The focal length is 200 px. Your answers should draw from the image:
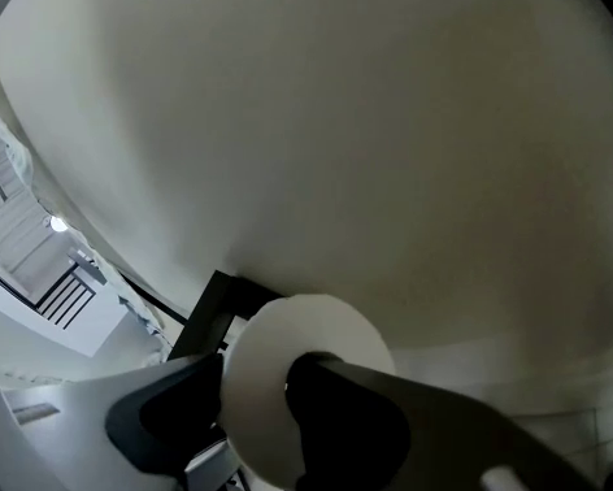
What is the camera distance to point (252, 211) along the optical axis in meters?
0.09

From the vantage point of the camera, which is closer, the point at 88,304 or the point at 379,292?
the point at 379,292

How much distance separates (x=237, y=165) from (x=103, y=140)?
0.11 meters

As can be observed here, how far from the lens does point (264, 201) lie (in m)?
0.09

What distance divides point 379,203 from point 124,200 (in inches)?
7.82

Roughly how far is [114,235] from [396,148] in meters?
0.39

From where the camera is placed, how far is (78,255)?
1905 mm

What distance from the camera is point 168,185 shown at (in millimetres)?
96

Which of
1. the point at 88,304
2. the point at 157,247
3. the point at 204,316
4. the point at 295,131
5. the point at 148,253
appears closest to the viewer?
the point at 295,131

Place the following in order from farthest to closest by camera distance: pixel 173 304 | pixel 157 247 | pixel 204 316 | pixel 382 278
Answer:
1. pixel 173 304
2. pixel 157 247
3. pixel 204 316
4. pixel 382 278

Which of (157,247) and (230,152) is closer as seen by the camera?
(230,152)

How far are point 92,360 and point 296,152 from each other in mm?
3123

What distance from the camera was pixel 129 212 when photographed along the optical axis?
142 mm

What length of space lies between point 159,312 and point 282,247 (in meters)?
0.92

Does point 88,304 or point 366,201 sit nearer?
point 366,201

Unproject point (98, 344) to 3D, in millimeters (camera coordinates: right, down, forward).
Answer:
(-2418, 1182, 1332)

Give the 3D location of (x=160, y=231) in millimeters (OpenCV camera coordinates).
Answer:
(-133, -15, 149)

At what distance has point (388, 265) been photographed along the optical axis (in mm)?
92

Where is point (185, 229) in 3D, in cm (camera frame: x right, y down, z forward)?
(-9.0, -1.4, 12.9)

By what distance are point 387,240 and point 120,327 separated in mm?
2991

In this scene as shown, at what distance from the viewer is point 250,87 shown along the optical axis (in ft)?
0.17

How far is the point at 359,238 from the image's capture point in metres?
0.09

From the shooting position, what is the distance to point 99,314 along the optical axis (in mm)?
1528
